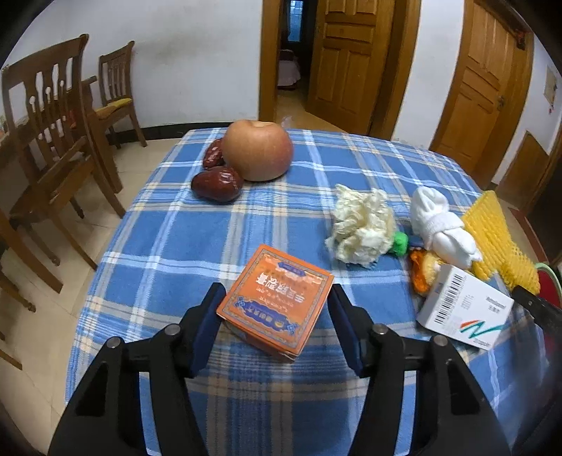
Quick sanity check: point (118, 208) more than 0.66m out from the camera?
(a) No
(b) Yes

(b) Yes

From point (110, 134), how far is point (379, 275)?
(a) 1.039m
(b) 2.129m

(b) 2.129m

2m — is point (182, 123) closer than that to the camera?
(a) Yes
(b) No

(a) Yes

